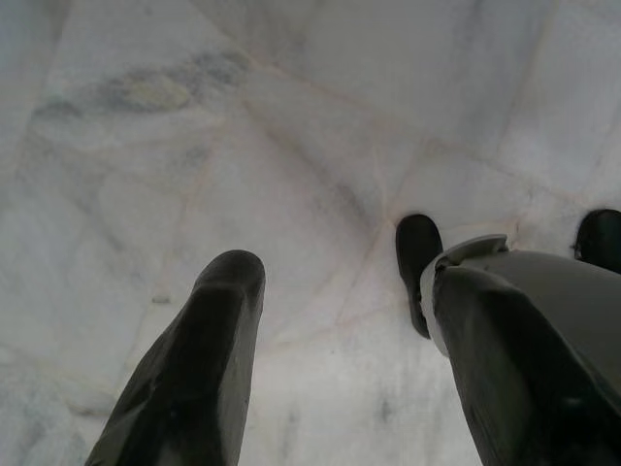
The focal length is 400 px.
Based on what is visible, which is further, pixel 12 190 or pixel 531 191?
pixel 12 190

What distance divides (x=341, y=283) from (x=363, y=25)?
396 mm

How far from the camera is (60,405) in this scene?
0.689 m

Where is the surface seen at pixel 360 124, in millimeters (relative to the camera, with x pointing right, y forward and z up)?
(72, 607, 164)

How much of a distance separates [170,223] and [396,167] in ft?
1.226

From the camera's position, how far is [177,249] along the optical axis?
65.0 centimetres

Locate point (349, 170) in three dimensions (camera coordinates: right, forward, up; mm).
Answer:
(56, 614, 95)

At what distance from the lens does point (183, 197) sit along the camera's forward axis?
0.641 metres

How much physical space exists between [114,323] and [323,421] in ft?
1.280

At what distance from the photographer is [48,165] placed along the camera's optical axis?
2.168 ft

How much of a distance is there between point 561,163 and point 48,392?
92.6cm

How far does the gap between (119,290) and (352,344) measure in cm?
39.9

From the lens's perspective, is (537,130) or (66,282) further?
(66,282)

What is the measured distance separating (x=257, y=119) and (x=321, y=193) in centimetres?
15.3

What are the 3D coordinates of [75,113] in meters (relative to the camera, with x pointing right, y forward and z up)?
(-0.392, 0.647, 0.195)

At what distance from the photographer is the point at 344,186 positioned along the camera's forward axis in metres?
0.617

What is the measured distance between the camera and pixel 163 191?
0.644 metres

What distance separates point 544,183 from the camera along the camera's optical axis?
59.3 cm

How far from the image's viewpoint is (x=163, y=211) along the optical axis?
2.123 ft

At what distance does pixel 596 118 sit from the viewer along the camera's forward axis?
0.581 m

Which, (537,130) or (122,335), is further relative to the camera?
(122,335)
